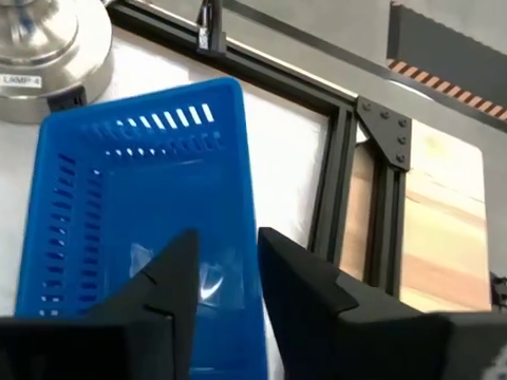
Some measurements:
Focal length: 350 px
Counting only the direction the gripper points, the blue gridded basket seen at (132, 201) is ahead of the jaw tips by 4.2 inches.
Aligning the TCP with the blue gridded basket seen at (132, 201) requires a shift to the left.
